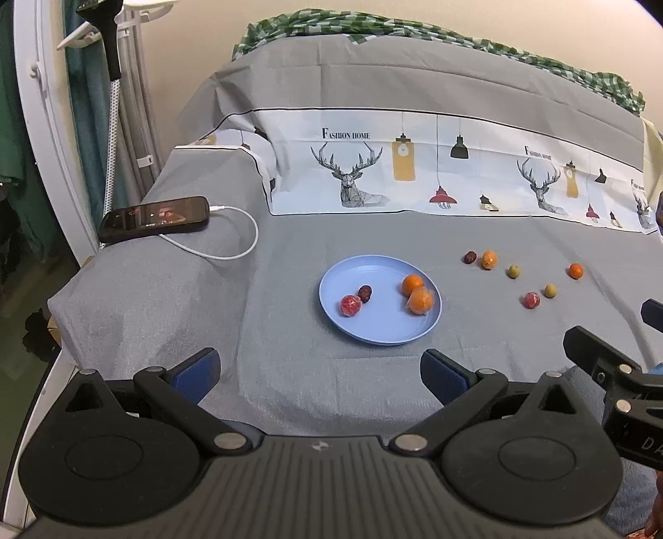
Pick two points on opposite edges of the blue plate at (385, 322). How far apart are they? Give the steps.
Physical size ≈ 20.0 cm
Edge pixels: (319, 291), (441, 308)
Apparent size = √((441 − 319)² + (308 − 291)²) = 123 px
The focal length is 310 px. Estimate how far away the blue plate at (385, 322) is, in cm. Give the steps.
Depth = focal length × physical size ÷ apparent size = 310 × 20.0 ÷ 123 = 50.4 cm
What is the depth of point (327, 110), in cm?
72.9
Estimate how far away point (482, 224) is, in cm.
69.6
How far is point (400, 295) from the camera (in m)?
0.510
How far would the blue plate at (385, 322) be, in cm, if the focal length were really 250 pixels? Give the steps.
Depth = focal length × physical size ÷ apparent size = 250 × 20.0 ÷ 123 = 40.7 cm
